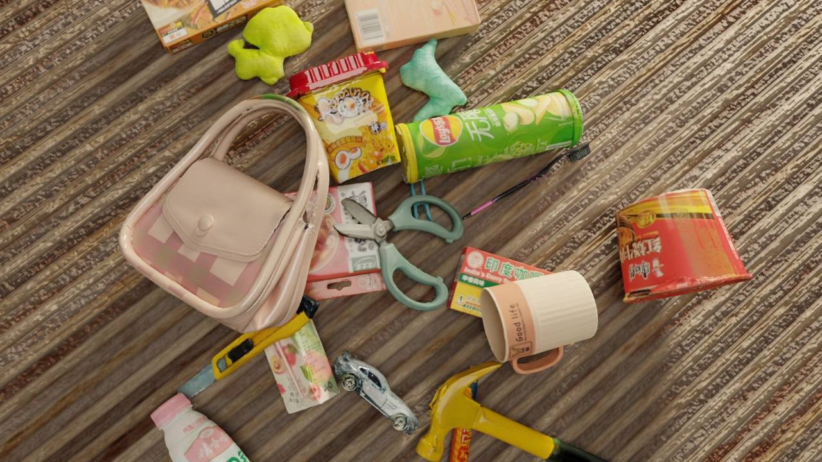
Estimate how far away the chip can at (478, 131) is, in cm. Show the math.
Edge pixels: (399, 153), (582, 114)
Real size across the view ≈ 22.3 cm
Apparent size = √((582 − 399)² + (153 − 114)²) = 187 px
Focal length ≈ 590 px
Depth = focal length × real size / apparent size = 590 × 22.3 / 187 = 70.4 cm
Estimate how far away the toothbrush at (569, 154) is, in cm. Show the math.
Edge pixels: (462, 217), (590, 149)
Real size across the view ≈ 18.0 cm
Apparent size = √((590 − 462)² + (217 − 149)²) = 145 px
Depth = focal length × real size / apparent size = 590 × 18.0 / 145 = 73.2 cm
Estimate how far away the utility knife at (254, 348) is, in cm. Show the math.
Edge pixels: (178, 391), (318, 302)
Real size across the view ≈ 18.0 cm
Apparent size = √((318 − 178)² + (391 − 302)²) = 166 px
Depth = focal length × real size / apparent size = 590 × 18.0 / 166 = 64.0 cm
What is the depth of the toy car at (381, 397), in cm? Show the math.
Edge pixels: (335, 360), (419, 425)
Real size across the view ≈ 12.0 cm
Apparent size = √((419 − 335)² + (425 − 360)²) = 106 px
Depth = focal length × real size / apparent size = 590 × 12.0 / 106 = 66.8 cm
